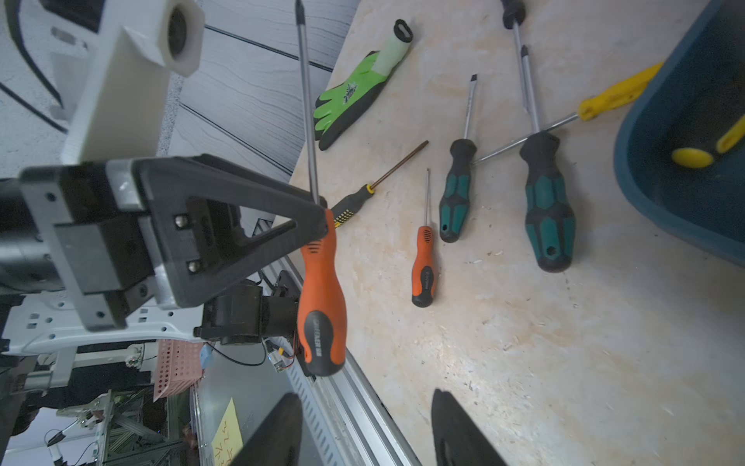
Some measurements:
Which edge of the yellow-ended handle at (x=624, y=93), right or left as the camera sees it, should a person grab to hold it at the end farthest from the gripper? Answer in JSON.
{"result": "right"}
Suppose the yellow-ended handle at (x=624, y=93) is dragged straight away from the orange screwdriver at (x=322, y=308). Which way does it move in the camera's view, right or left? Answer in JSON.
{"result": "right"}
